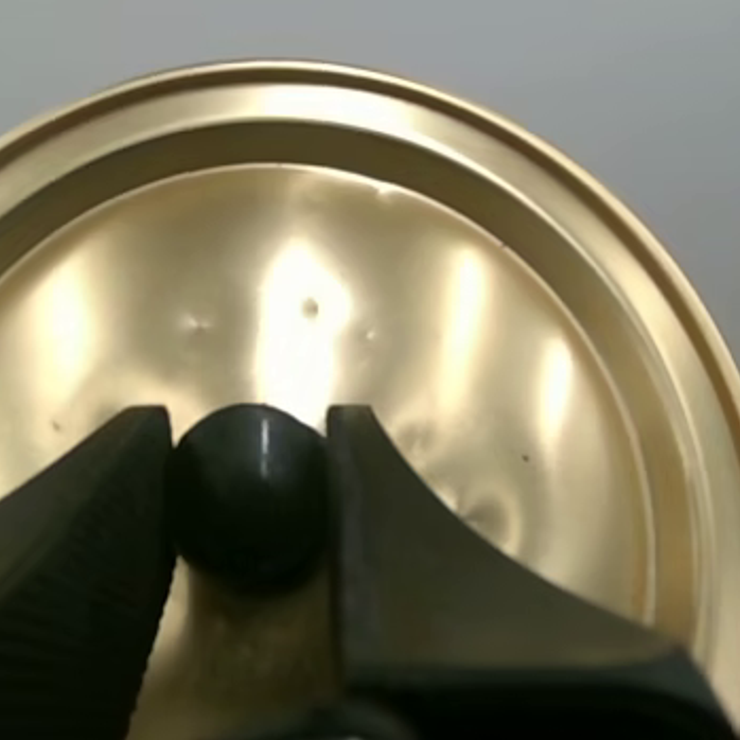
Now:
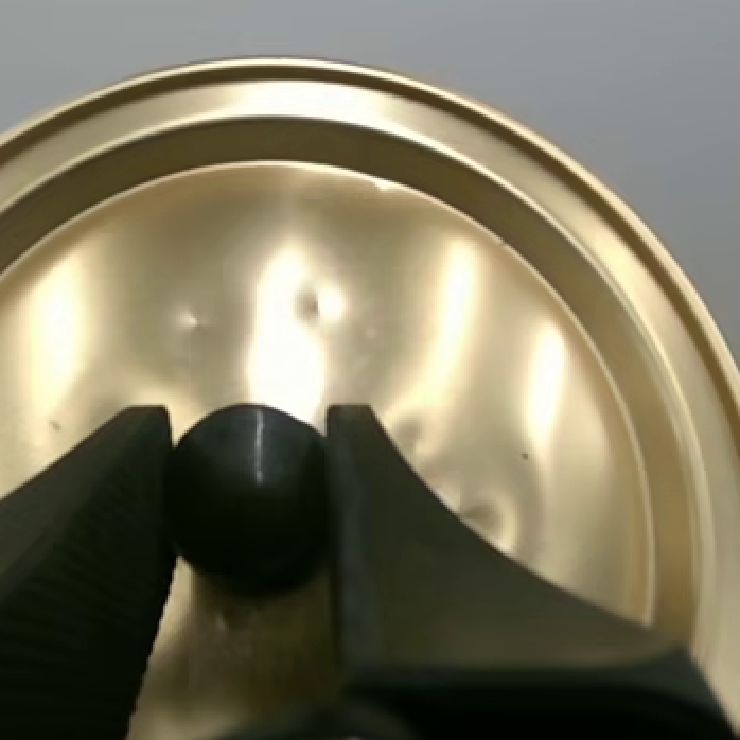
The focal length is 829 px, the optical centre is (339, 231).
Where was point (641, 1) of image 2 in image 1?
[562, 78]
